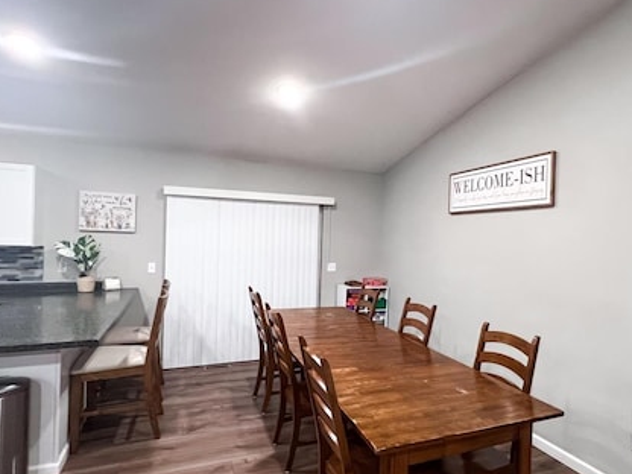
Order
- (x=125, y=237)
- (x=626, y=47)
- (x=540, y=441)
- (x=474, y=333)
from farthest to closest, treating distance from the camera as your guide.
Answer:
(x=125, y=237) → (x=474, y=333) → (x=540, y=441) → (x=626, y=47)

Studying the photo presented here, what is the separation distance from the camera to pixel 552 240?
2.47 metres

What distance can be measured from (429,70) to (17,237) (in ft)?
12.0

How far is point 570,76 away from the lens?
239 centimetres

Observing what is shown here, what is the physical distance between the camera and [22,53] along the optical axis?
8.60 ft

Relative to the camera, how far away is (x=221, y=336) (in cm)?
432

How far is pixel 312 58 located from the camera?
2641 mm

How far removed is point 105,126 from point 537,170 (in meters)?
3.64

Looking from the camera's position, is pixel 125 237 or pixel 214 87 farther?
pixel 125 237

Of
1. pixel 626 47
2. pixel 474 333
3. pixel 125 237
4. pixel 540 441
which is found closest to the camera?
pixel 626 47

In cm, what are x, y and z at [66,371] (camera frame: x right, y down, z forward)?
(-149, 82, 245)

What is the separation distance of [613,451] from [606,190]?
1.55 meters

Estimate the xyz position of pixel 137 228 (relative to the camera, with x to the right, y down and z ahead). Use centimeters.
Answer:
(-178, -8, 408)

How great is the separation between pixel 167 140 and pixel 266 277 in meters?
1.75

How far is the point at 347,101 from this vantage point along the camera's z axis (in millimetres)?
3203

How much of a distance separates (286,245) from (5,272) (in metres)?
2.58

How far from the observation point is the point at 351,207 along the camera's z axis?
15.6 feet

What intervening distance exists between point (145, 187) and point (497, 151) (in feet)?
11.2

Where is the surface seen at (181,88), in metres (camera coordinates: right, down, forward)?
(-1.00, -1.13, 3.04)

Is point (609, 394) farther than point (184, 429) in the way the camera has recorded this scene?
No

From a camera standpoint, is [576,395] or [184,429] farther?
[184,429]

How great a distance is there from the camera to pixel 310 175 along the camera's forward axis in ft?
15.1

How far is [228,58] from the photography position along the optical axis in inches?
105
